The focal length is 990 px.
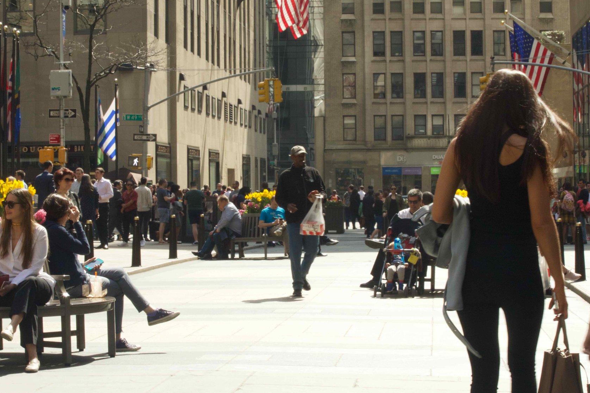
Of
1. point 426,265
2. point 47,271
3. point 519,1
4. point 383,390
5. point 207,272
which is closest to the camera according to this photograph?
point 383,390

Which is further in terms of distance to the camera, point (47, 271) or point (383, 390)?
point (47, 271)

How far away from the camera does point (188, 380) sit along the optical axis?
23.8 ft

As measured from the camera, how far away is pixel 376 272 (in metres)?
14.0

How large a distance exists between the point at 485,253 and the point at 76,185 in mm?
22209

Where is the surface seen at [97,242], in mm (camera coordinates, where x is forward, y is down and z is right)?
(28563, 1319, -5648)

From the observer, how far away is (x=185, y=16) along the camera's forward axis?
166 ft

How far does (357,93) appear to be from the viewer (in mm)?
77358

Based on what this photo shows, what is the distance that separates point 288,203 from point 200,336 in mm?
3949

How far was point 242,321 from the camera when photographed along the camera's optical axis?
10.9m

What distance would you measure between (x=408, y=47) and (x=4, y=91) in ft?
177

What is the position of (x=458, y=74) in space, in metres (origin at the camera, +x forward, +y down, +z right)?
(76.43, -9.40, 12.66)

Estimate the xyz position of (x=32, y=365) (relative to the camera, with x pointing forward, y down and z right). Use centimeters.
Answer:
(785, 133, -206)

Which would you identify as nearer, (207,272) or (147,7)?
(207,272)

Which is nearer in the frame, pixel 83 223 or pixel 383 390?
pixel 383 390

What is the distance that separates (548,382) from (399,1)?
7505cm

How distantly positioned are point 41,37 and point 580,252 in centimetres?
3237

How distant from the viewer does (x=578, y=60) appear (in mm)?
45515

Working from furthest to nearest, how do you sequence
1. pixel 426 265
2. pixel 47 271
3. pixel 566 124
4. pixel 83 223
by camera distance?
pixel 83 223
pixel 426 265
pixel 47 271
pixel 566 124

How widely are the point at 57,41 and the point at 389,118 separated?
37.5 m

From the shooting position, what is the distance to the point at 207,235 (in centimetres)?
2968

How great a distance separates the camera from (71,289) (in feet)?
28.3

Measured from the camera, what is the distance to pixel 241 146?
224ft
